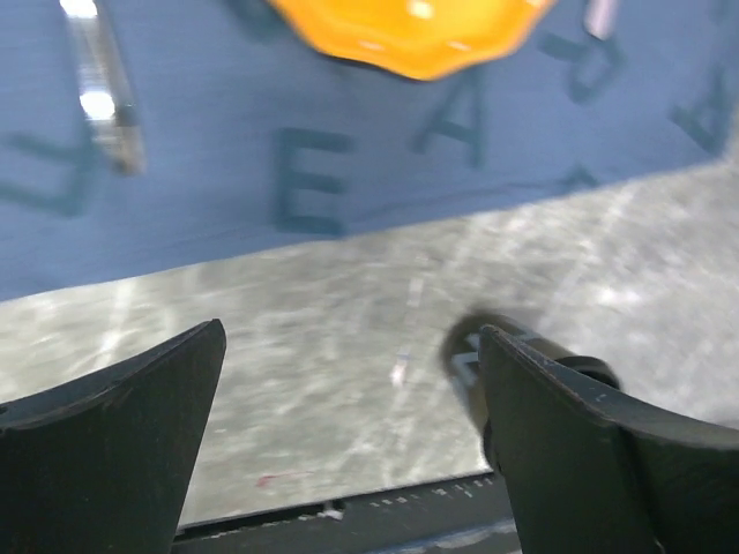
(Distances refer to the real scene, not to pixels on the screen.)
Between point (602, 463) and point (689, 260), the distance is 15.9 inches.
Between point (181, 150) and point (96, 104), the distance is 1.6 inches.
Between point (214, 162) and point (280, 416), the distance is 6.9 inches.
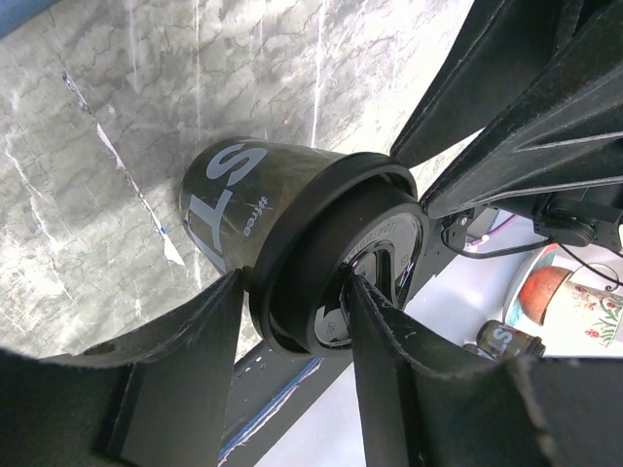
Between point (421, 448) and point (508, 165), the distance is 4.1 inches.
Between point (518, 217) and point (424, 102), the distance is 20.2 inches.
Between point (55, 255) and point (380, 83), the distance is 8.8 inches.
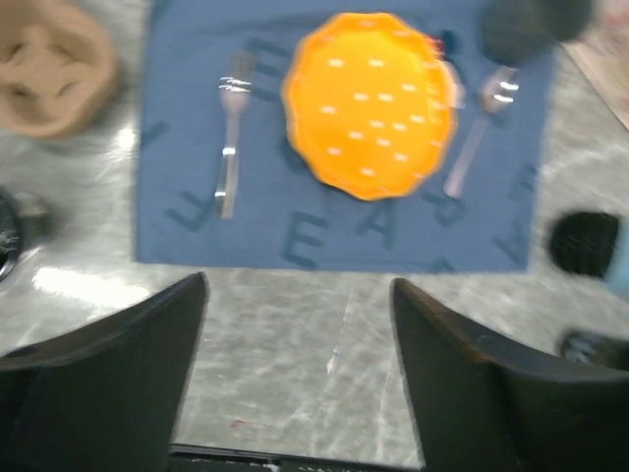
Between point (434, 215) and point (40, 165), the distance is 16.5 inches.
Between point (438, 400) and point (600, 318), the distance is 25.2 inches.
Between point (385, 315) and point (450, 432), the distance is 15.3 inches.
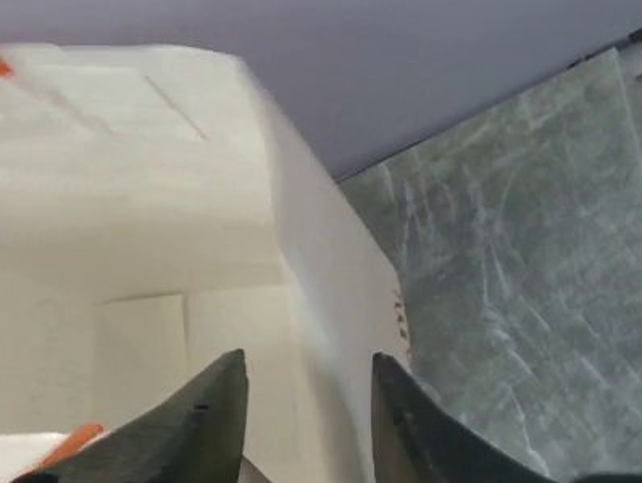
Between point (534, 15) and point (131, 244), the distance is 9.6 inches.
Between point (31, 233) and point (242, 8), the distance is 5.5 inches.
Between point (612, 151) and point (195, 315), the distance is 10.9 inches.
